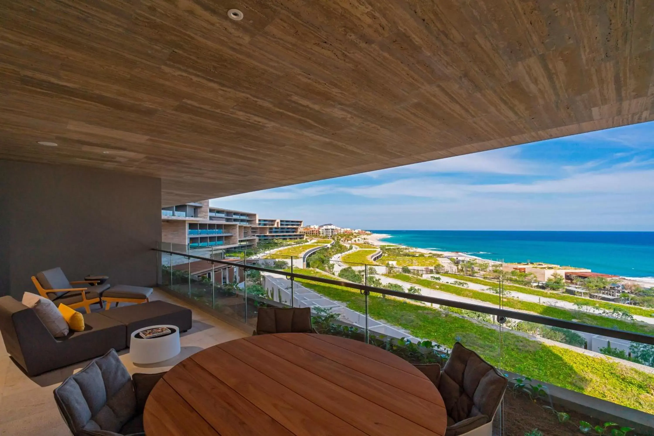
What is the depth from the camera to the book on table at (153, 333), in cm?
348.8
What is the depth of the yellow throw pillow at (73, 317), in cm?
335.2
